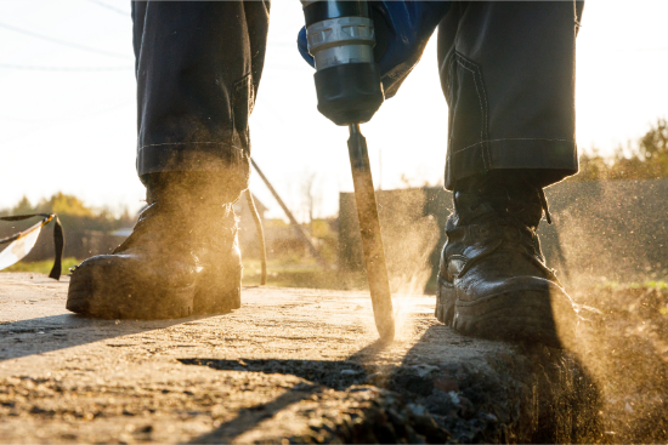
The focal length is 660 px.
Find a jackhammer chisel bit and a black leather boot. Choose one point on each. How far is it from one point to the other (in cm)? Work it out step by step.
Jackhammer chisel bit: pixel (372, 233), depth ≈ 72.9 cm
Black leather boot: pixel (168, 257), depth ≈ 91.5 cm
Difference across the image ≈ 27.5 cm
Depth difference = 91.5 - 72.9 = 18.6 cm
Distance = √(difference across the image² + depth difference²) = √(27.5² + 18.6²) = 33.2 cm
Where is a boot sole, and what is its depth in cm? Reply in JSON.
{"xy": [511, 315], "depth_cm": 75.1}
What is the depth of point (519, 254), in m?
0.841
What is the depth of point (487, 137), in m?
0.880
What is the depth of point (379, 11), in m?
0.892
